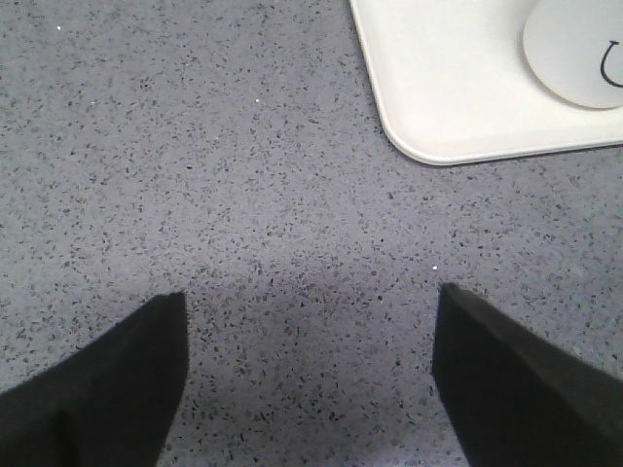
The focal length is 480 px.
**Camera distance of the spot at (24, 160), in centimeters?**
Roughly 26.2 centimeters from the viewpoint.

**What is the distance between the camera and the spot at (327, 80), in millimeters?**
It's about 301 millimeters away.

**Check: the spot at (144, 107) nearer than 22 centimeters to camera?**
no

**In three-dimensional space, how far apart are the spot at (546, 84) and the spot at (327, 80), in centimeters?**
Roughly 13.7 centimeters.

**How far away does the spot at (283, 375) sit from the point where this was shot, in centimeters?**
It's roughly 22.8 centimeters from the lens.

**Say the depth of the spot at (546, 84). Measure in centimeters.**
Roughly 30.1 centimeters.

